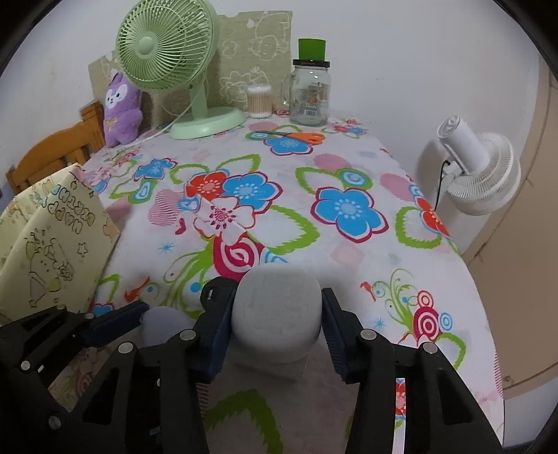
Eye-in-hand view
So how far is pixel (273, 147) from the grey rounded case at (277, 307)? (Unit: centimetres)
=> Around 27.4 cm
Work out whether the grey rounded case at (277, 307) or pixel (273, 147) is the more distant one.
=> Pixel (273, 147)
From where this photo was taken, how far away is pixel (328, 200)? (Unit: centimetres)
=> Around 22.1 cm
Quick sanity check: pixel (233, 401) more than 17 cm out from the camera? Yes or no?
=> No
how far between pixel (328, 200) and pixel (233, 401)
(Unit: centimetres)
=> Around 20.0 cm
Give me the direct distance from pixel (320, 358) to pixel (414, 342). (Unit: centimetres)
=> Around 7.2 cm
How far is pixel (414, 342) from where the picture was taken? (Unit: centimetres)
=> Around 11.9 cm
23 cm: is pixel (309, 306) farther than that from the camera? Yes or no?
=> No
